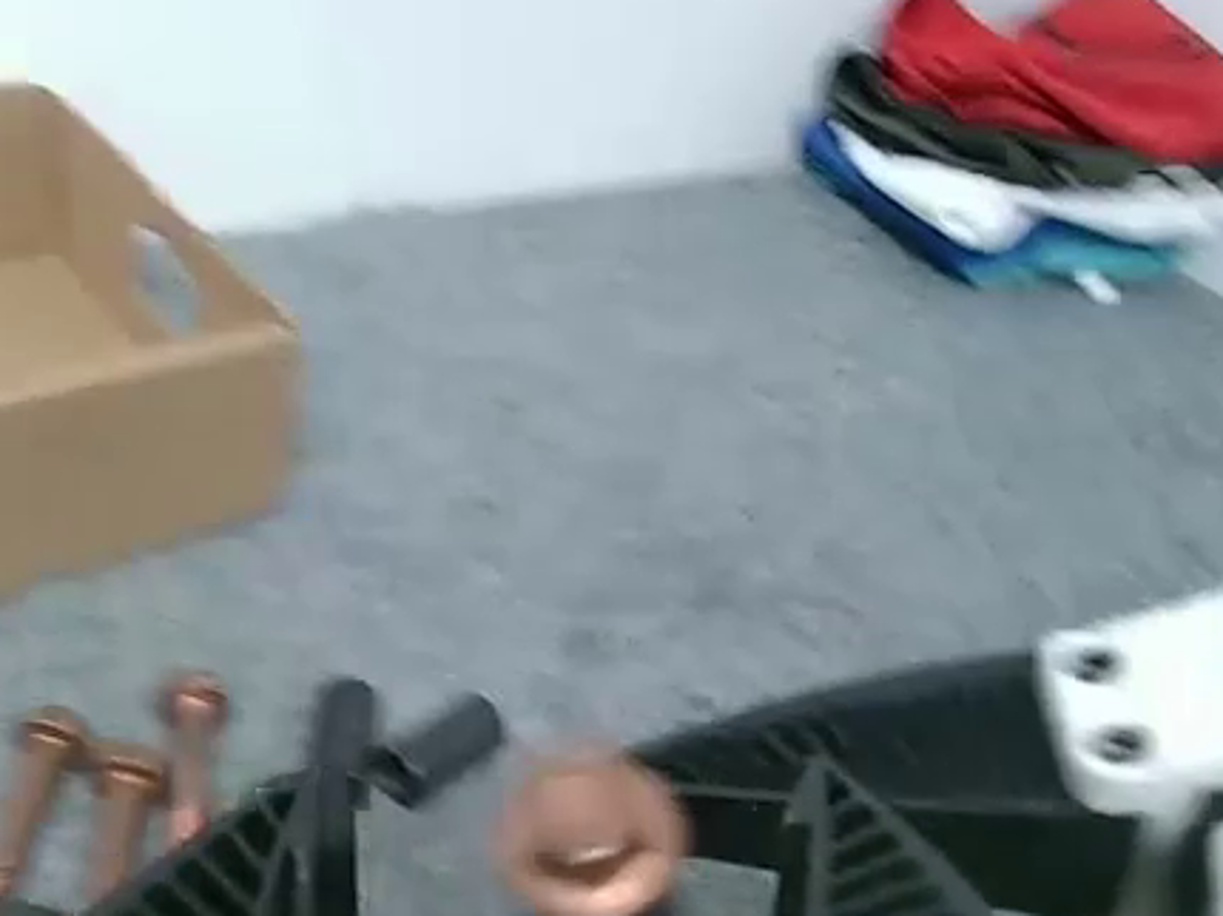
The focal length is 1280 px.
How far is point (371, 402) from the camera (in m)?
0.476
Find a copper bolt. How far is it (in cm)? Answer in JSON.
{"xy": [55, 738], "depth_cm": 32.3}
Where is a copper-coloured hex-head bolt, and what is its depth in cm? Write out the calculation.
Location: (593, 840)
Edge pixels: (499, 839), (686, 839)
Apparent size = 686 - 499 = 187 px
Physical size ≈ 2.0 cm
Distance from the camera = focal length · physical size / apparent size = 1280 · 2.0 / 187 = 13.7 cm
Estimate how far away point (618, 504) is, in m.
0.453
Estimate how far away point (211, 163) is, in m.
0.538
